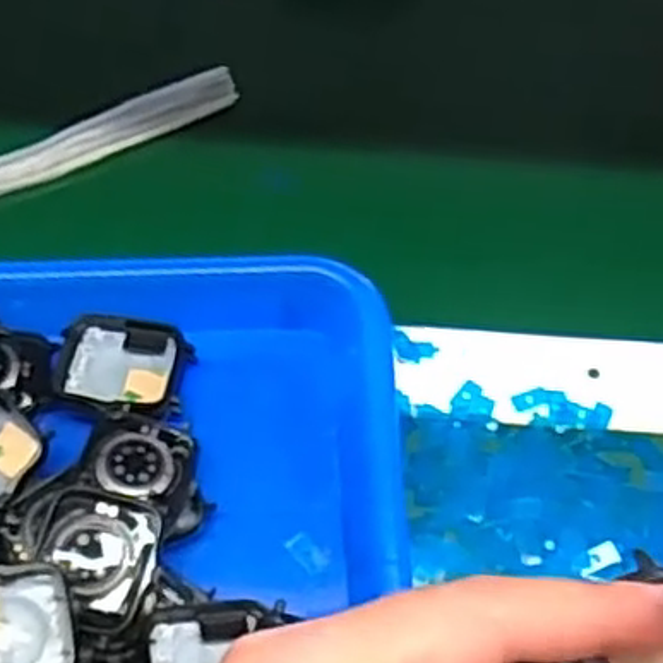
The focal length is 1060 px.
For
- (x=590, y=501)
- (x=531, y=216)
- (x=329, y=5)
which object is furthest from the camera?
(x=329, y=5)

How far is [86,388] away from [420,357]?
0.128 metres

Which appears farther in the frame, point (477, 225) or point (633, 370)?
point (477, 225)

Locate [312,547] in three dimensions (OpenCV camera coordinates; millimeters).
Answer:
(-6, 75, 375)

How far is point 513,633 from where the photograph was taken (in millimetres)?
195

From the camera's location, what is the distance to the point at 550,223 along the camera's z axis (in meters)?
0.565

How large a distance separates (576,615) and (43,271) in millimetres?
268

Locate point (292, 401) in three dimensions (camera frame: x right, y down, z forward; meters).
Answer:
(-0.015, 0.026, 0.403)

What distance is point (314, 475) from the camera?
39.0cm

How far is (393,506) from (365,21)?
83.4cm

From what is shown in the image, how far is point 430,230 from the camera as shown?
576 millimetres

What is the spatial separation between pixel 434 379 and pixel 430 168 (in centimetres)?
18.3

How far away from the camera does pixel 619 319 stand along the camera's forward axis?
56.3 cm

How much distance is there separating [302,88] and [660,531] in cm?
83.5

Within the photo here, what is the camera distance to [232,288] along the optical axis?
421 mm

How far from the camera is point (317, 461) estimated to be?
0.392m

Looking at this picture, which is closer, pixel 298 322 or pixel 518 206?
pixel 298 322

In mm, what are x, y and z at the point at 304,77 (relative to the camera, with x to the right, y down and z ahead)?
(-29, -270, 1122)

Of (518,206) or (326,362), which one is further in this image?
(518,206)

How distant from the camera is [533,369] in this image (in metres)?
0.419

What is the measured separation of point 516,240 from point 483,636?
1.306 ft

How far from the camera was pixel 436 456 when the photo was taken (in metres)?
0.397

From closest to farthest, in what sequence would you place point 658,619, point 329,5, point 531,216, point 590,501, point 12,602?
1. point 658,619
2. point 12,602
3. point 590,501
4. point 531,216
5. point 329,5
